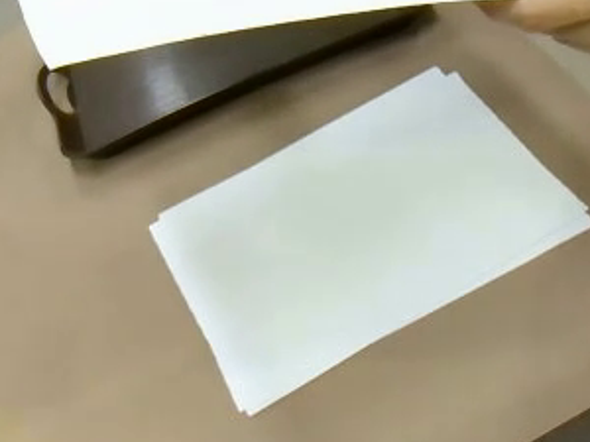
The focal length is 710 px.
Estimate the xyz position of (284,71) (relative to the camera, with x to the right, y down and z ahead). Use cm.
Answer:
(-1.3, -14.4, 67.2)

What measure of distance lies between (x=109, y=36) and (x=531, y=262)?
1.066ft

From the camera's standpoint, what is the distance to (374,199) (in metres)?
0.559

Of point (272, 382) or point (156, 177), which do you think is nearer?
point (272, 382)

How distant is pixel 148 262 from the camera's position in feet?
1.902

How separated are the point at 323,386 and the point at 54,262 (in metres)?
0.284

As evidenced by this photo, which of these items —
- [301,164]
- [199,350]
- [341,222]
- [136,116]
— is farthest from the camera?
[136,116]

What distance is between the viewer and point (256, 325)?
514mm

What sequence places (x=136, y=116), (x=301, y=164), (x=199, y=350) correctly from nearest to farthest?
(x=199, y=350), (x=301, y=164), (x=136, y=116)

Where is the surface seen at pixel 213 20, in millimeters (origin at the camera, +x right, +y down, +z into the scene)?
(-47, -112, 383)

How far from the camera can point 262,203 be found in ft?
1.922

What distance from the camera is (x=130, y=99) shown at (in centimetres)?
71.7

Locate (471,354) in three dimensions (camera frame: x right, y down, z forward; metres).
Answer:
(0.117, 0.089, 0.457)

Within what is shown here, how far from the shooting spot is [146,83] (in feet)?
2.391

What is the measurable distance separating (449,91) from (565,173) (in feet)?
0.455

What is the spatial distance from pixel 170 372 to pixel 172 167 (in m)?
0.209

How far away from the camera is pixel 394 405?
1.470 ft

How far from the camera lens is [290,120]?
64.1cm

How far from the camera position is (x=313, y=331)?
49.9 cm

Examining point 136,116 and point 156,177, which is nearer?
point 156,177

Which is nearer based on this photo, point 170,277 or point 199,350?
point 199,350

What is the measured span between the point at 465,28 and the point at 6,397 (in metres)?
0.538

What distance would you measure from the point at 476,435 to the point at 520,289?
11.4cm
